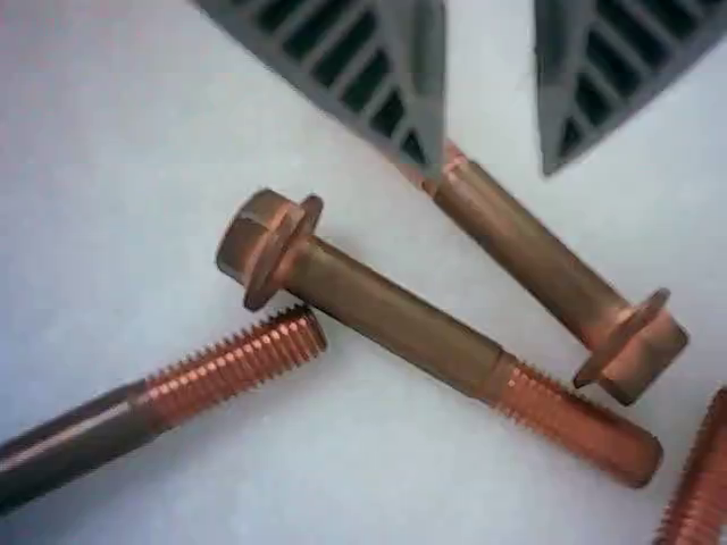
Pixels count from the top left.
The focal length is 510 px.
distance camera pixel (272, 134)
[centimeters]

17.2 cm

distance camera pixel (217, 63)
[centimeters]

16.8 cm

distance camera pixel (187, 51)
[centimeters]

16.9 cm

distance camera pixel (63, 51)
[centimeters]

16.9 cm

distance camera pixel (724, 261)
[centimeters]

17.8 cm

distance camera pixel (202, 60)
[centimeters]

16.8 cm

